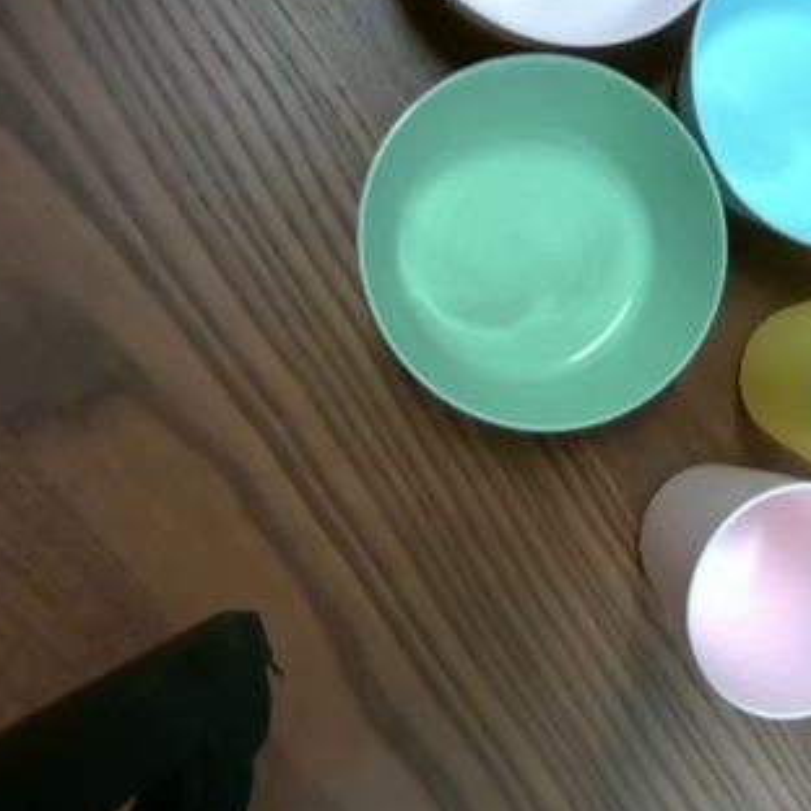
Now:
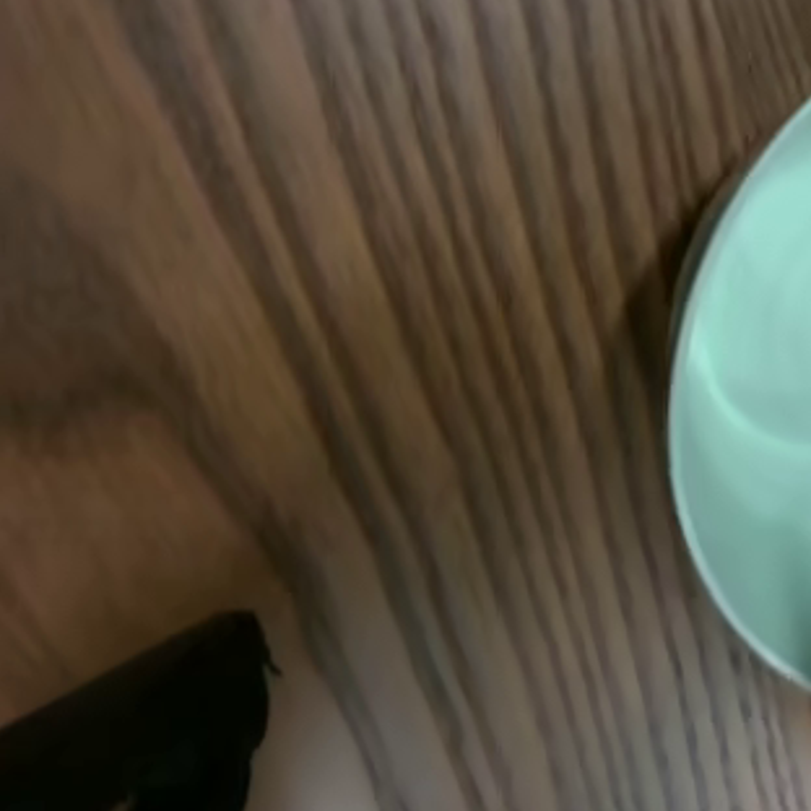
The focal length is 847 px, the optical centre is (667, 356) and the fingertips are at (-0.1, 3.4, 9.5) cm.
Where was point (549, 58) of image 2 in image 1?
[291, 162]
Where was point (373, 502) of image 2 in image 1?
[264, 421]
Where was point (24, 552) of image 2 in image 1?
[78, 489]
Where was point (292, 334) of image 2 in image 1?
[191, 330]
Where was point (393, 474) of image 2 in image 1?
[271, 402]
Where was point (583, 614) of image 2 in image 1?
[405, 463]
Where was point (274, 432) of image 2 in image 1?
[196, 389]
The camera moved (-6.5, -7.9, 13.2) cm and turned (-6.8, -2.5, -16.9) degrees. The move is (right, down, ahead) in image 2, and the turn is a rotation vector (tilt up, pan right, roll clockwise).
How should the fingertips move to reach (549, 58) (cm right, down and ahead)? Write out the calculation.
Same point in image 1: (291, 162)
Lens distortion: small
Without the rotation = (291, 162) rotated by (6.8, 2.5, 16.9) degrees = (408, -42)
Disparity in x = 408 - 549 = -141 px
Pixels from centre = 408 - 667 = -259 px
Depth = (focal length × move right - pixels from centre × move ahead) / disparity = (847 × (-6.5) - (-259) × 13.2) / (-141) = (-5505.5 - (-3418.8)) / (-141) = -2086.7 / (-141) = 14.8 cm
Right of the camera = (x - centre x) × depth / focal length = (549 - 667) × 14.8 / 847 = -2.1 cm
Down from the camera = (y - centre y) × depth / focal length = (58 - 356) × 14.8 / 847 = -5.2 cm
Offset = (right, down, depth) - fingertips = (-2.1, -5.2, 14.8) - (-0.1, 3.4, 9.5) = (-2.0, -8.6, 5.3) cm
Between the fingers? no
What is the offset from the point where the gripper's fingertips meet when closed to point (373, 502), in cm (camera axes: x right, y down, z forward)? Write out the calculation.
Same point in image 1: (264, 421)
Lens distortion: small
Without the rotation = (264, 421) rotated by (6.8, 2.5, 16.9) degrees = (319, 208)
Disparity in y = 208 - 502 = -294 px
Pixels from centre = 208 - 356 = -148 px
Depth = (focal length × move down - pixels from centre × move ahead) / disparity = (847 × (-7.9) - (-148) × 13.2) / (-294) = (-6691.3 - (-1953.6)) / (-294) = -4737.7 / (-294) = 16.1 cm
Right of the camera = (x - centre x) × depth / focal length = (373 - 667) × 16.1 / 847 = -5.6 cm
Down from the camera = (y - centre y) × depth / focal length = (502 - 356) × 16.1 / 847 = 2.8 cm
Offset = (right, down, depth) - fingertips = (-5.6, 2.8, 16.1) - (-0.1, 3.4, 9.5) = (-5.5, -0.6, 6.6) cm
Between the fingers? no
